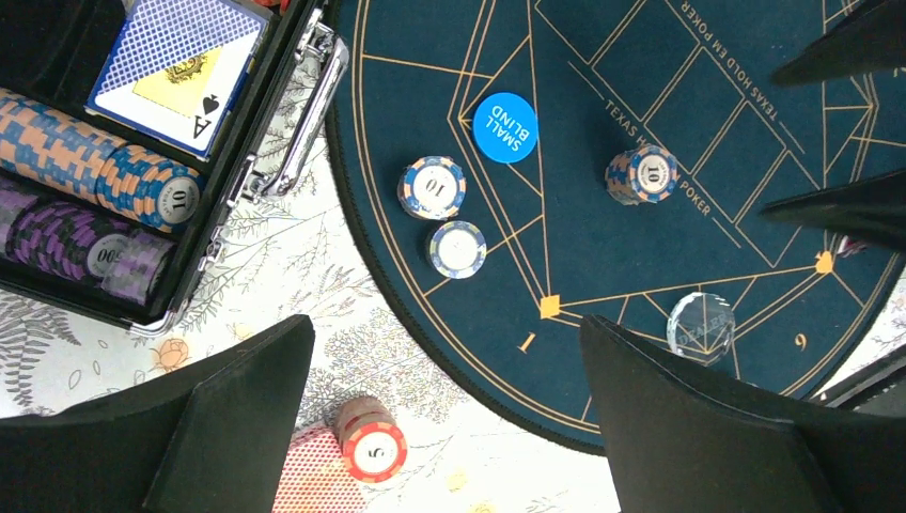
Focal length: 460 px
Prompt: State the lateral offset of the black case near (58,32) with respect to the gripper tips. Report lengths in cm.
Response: 21.8 cm to the left, more or less.

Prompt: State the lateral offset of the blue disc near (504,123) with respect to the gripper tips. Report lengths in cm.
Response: 3.8 cm to the right, more or less.

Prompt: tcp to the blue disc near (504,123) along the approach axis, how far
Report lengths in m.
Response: The blue disc near (504,123): 0.207 m.

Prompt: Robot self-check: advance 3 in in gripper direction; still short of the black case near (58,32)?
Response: Yes.

